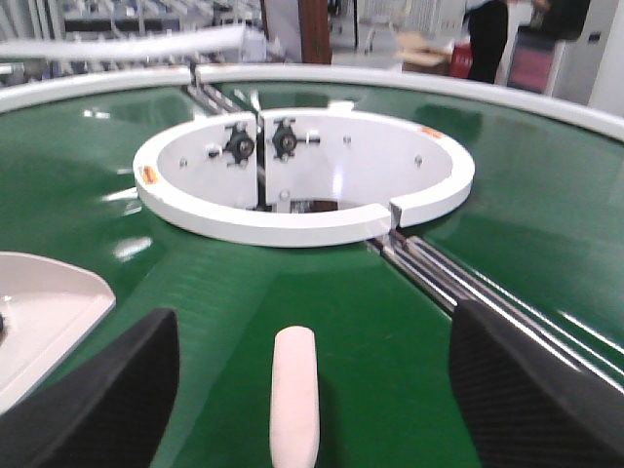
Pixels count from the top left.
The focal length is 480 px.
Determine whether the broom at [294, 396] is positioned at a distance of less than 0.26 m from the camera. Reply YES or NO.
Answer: NO.
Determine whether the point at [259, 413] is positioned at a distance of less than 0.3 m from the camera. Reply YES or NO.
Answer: NO.
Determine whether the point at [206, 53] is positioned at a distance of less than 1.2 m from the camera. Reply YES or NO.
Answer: NO.
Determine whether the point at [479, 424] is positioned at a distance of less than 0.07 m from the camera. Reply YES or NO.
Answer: NO.
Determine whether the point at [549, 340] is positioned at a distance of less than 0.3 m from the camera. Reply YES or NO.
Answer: NO.
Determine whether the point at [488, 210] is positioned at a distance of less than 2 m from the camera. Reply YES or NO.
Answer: YES.
